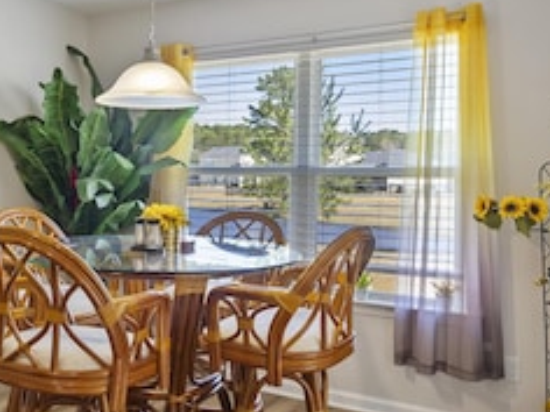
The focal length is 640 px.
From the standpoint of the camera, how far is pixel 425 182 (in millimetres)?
3448

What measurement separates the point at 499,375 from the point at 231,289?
188cm

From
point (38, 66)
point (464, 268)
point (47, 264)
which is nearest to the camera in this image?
point (47, 264)

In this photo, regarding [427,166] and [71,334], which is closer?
[71,334]

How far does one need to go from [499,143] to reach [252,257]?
5.31 ft

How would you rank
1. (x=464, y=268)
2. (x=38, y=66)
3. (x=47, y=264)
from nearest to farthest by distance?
1. (x=47, y=264)
2. (x=464, y=268)
3. (x=38, y=66)

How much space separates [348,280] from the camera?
214 cm

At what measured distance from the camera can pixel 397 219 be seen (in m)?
3.65

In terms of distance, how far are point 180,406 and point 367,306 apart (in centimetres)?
181

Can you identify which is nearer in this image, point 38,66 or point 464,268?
point 464,268

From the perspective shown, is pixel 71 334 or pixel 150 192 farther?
pixel 150 192

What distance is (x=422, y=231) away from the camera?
3460 mm

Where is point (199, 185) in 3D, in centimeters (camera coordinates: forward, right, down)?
(417, -52, -14)

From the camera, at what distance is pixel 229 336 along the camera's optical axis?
209 centimetres

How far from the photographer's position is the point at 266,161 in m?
4.00

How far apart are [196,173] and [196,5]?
1.08 m

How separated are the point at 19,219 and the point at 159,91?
0.78m

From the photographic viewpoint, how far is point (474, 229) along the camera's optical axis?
10.9ft

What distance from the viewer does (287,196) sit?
3950 mm

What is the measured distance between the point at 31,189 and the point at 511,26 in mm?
2796

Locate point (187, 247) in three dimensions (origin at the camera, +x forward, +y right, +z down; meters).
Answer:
(2.62, -0.37, 0.17)

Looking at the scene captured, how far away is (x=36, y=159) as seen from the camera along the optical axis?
369 cm

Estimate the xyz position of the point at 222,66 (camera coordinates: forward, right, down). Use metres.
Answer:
(4.10, -0.36, -0.89)
